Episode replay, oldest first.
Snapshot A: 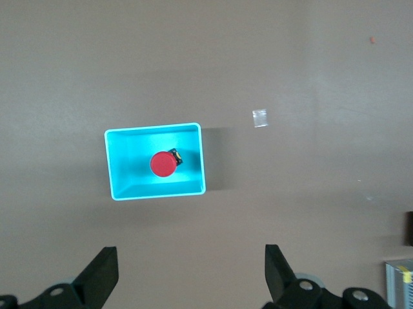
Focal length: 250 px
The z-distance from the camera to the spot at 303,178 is 0.444 m.
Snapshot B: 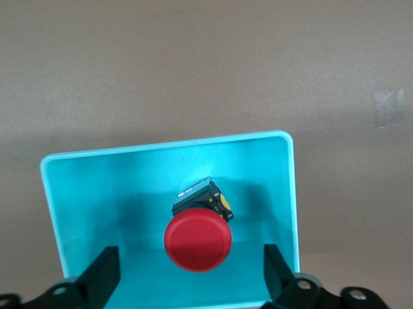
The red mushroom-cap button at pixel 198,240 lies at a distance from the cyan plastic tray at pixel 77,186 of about 0.087 m.
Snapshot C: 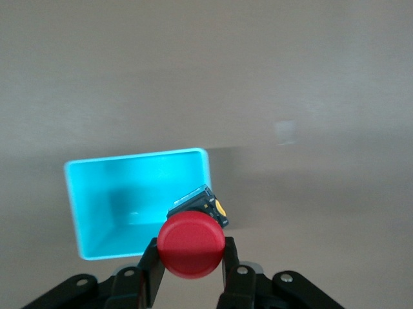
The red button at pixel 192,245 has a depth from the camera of 0.138 m.
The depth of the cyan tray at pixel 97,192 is 0.299 m.
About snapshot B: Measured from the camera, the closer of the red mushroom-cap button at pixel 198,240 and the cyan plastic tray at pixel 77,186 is the red mushroom-cap button.
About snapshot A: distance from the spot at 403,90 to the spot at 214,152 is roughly 0.344 m
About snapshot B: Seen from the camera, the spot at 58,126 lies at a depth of 0.206 m.
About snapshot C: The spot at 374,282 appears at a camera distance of 0.341 m.
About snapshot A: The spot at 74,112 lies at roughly 0.438 m from the camera.
